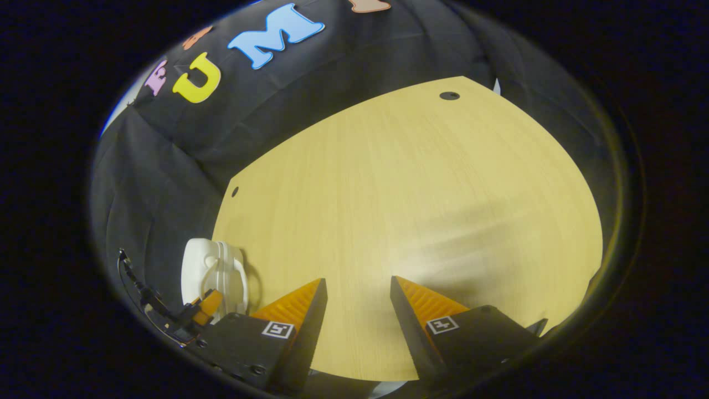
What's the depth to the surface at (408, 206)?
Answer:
About 26.4cm.
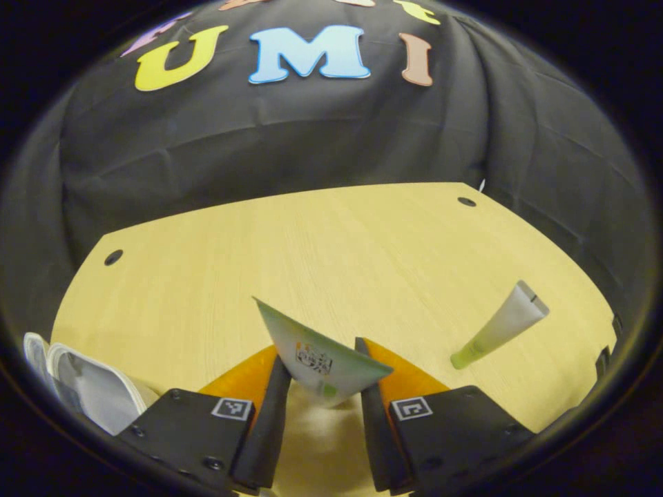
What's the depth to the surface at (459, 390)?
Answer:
About 6.4cm.
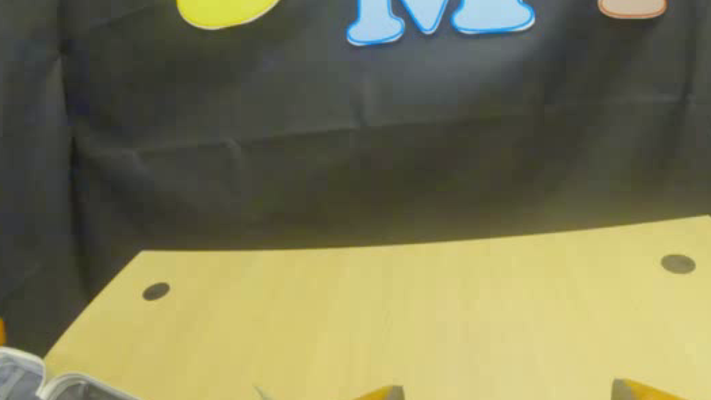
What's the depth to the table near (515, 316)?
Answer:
About 47.4cm.
